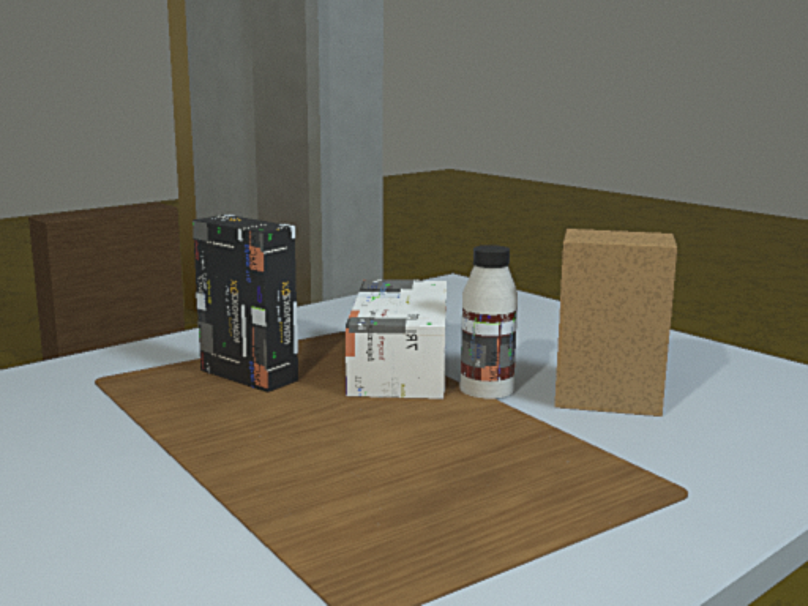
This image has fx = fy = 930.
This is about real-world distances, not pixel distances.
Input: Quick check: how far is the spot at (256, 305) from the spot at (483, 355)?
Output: 19 cm
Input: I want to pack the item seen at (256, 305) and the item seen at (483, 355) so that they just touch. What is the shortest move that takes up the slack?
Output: 14 cm
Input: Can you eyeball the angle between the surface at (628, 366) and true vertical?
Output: 0°
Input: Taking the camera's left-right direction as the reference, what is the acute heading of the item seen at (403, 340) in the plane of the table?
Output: 87°
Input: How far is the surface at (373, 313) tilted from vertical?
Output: 90°
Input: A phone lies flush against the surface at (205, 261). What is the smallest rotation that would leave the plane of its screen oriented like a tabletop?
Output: 90°
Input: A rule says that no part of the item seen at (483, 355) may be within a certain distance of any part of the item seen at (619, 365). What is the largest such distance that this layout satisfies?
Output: 4 cm
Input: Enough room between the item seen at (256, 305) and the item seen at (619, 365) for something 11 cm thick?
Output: Yes
